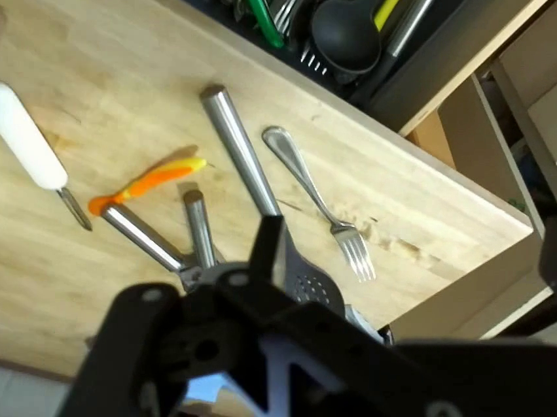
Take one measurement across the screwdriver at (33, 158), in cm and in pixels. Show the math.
Physical span: about 3.0 cm
Edges: (22, 166), (50, 146)
Span in the image = sqrt((50 - 22)^2 + (166 - 146)^2) = 34 px
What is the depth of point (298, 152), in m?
0.43
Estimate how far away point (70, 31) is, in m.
0.35
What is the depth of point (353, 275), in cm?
56.4
